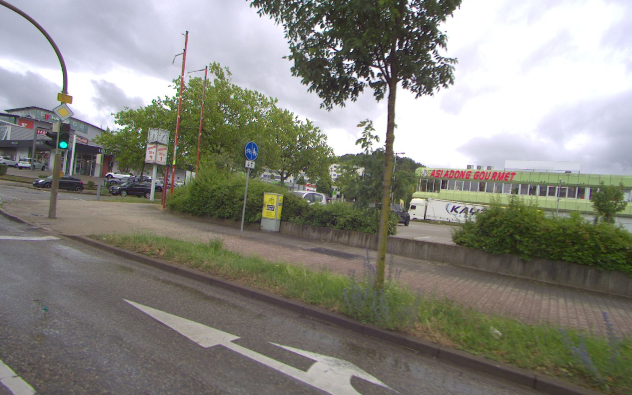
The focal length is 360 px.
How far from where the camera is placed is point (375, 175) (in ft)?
19.5

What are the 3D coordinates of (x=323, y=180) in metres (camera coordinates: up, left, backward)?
(1.88, -0.88, -42.39)

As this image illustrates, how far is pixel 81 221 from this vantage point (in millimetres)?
12033

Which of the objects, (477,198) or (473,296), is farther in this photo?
(477,198)

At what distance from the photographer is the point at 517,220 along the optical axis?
9558 millimetres

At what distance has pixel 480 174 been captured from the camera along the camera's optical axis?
51.9 m

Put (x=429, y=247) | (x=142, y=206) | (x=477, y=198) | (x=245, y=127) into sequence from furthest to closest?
(x=477, y=198) → (x=245, y=127) → (x=142, y=206) → (x=429, y=247)

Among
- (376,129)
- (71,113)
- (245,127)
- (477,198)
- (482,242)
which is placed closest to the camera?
(376,129)

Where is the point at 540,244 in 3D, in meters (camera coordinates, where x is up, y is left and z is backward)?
(-1.20, -5.96, -9.27)

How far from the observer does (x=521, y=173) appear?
49.1 meters

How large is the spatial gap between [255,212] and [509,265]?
9.12 metres

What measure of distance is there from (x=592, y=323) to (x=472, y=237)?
15.0ft

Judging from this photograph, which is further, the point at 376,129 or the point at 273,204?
the point at 273,204

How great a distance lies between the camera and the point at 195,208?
16416 millimetres

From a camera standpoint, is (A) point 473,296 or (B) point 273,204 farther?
(B) point 273,204

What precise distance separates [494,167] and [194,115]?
43.2 metres

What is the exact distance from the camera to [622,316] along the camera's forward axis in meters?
6.45

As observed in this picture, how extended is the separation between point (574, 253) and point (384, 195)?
6346 mm

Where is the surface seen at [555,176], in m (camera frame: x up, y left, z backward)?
(2.74, -31.94, -46.81)

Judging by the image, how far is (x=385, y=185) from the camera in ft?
18.6

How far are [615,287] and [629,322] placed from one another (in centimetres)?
285

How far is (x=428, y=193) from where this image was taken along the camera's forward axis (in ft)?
185

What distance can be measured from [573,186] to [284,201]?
155 ft
